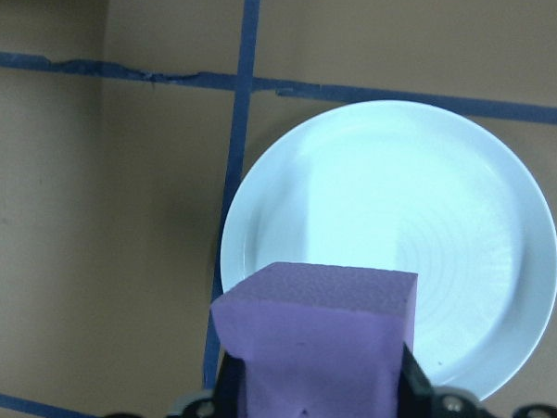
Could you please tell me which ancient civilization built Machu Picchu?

The Inca

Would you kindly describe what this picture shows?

A purple block is held by a dark gripper in front of a pale, round plate on a brown surface marked with lines of blue tape.

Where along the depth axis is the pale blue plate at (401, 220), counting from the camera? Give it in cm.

25.7 centimeters

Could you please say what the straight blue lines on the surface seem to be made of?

Blue adhesive tape

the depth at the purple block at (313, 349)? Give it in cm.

13.8 centimeters

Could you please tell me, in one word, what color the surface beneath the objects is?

Brown

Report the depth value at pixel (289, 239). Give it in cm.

26.7 centimeters

